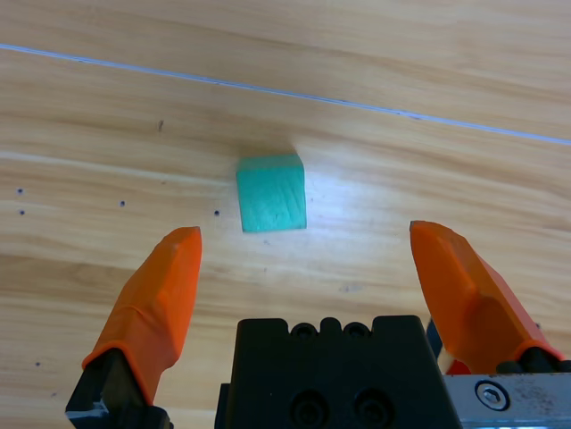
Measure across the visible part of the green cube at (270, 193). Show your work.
Actual size ≈ 3.9 cm
Edges: (238, 196), (304, 190)
Apparent size = √((304 - 238)² + (196 - 190)²) = 66 px
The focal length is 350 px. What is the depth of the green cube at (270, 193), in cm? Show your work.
Distance = focal length · actual size / apparent size = 350 · 3.9 / 66 = 20.7 cm
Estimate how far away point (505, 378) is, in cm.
7.2
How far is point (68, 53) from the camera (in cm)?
21.4
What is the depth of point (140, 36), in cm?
21.4
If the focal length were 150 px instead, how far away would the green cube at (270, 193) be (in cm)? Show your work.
Distance = focal length · actual size / apparent size = 150 · 3.9 / 66 = 8.9 cm
